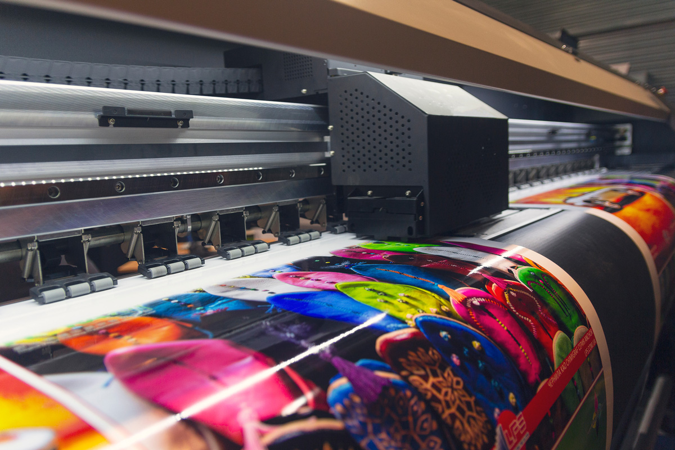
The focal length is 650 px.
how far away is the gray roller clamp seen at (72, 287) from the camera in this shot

About 55.2 cm.

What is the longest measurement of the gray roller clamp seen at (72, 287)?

About 7.5 cm.

